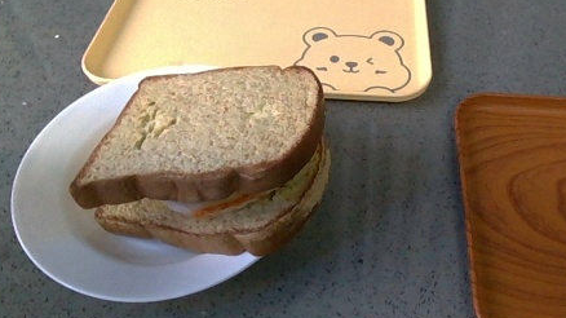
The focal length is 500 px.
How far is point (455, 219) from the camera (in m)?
0.362
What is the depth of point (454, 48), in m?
0.490
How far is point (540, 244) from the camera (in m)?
0.353
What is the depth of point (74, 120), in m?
0.405
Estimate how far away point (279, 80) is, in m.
0.332
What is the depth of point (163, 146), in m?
0.303
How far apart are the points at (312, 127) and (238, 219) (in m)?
0.071
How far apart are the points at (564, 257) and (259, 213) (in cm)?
21.1
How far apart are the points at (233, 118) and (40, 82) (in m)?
0.250
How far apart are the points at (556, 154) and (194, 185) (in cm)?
28.5
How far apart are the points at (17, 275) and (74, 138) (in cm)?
9.9
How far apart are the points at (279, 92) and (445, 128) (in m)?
0.160
